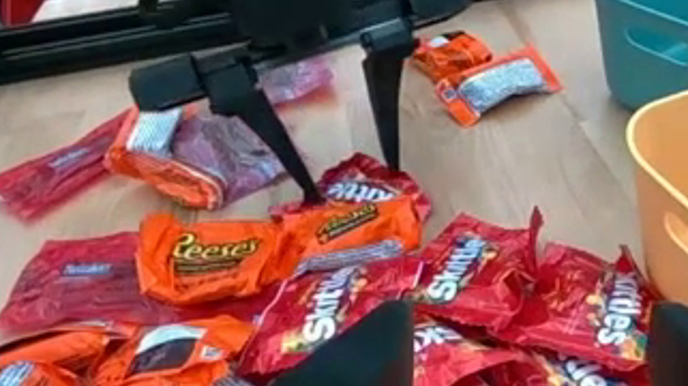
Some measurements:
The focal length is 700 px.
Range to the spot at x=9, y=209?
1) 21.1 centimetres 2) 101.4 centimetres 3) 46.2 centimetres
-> 3
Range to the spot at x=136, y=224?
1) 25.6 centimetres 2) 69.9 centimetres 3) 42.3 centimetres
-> 3
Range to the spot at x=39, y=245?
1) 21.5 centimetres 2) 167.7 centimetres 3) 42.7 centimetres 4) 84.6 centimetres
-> 3
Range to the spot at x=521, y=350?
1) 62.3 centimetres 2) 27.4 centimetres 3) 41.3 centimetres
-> 2
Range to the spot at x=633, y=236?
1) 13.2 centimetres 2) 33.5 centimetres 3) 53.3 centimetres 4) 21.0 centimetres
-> 2
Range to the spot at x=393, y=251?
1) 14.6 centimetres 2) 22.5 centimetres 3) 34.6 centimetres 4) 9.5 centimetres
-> 3
